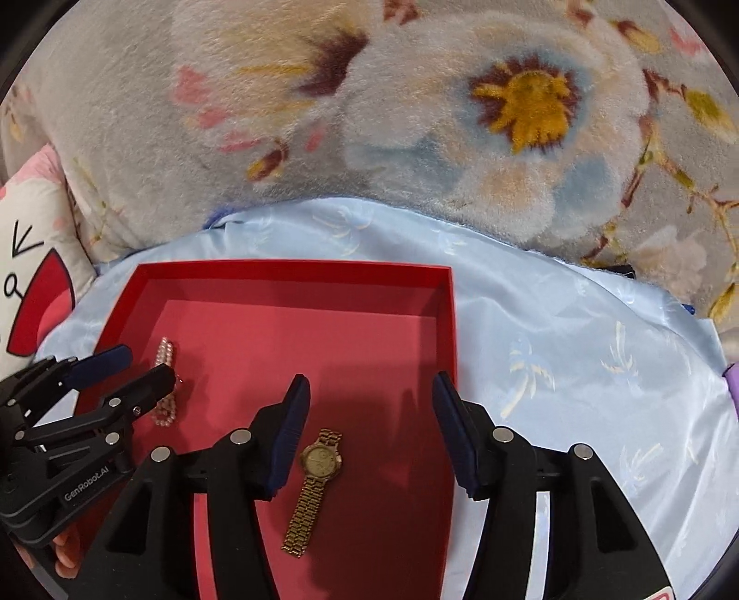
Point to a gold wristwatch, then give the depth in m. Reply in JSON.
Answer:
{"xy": [316, 479], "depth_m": 0.132}

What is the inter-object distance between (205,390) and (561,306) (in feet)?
0.85

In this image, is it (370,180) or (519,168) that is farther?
(370,180)

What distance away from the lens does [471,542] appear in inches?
4.41

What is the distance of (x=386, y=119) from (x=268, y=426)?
0.597ft

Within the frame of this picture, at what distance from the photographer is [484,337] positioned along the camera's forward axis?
0.563ft

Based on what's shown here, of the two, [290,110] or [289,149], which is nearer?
[290,110]

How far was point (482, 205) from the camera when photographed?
0.636ft

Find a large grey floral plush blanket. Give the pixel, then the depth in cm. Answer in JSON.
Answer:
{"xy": [369, 115], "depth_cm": 15.5}

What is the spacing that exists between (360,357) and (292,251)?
0.329 feet

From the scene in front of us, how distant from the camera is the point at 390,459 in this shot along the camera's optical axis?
0.14 metres

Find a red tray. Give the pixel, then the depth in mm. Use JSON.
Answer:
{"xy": [296, 270], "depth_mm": 175}

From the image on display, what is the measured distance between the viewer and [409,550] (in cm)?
10.9

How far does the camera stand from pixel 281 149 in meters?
0.19

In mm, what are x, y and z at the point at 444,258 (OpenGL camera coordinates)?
(50, 35, -189)

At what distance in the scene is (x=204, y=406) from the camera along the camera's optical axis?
0.16 meters

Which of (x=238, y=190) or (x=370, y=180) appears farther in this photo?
(x=238, y=190)

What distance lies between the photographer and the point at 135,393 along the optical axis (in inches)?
4.08

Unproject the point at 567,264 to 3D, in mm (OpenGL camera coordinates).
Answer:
(169, 39, -202)

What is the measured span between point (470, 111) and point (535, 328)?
147mm
